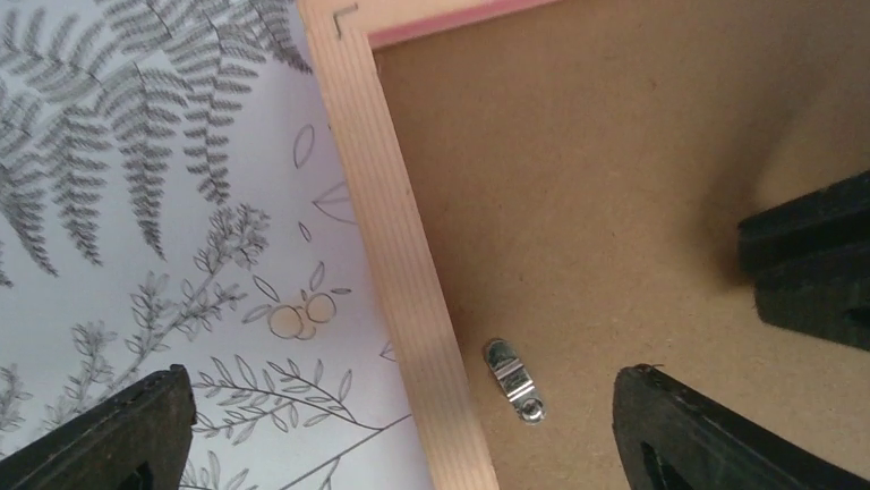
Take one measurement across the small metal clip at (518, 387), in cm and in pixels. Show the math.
Physical size ≈ 2.5 cm
Edge pixels: (492, 340), (538, 422)
Apparent size = √((538 - 492)² + (422 - 340)²) = 94 px
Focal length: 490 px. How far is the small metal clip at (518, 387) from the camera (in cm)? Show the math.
Depth = focal length × physical size / apparent size = 490 × 2.5 / 94 = 13.0 cm
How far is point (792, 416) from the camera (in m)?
0.13
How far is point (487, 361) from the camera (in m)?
0.13
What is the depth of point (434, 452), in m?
0.12
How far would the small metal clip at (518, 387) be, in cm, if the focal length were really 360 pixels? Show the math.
Depth = focal length × physical size / apparent size = 360 × 2.5 / 94 = 9.6 cm
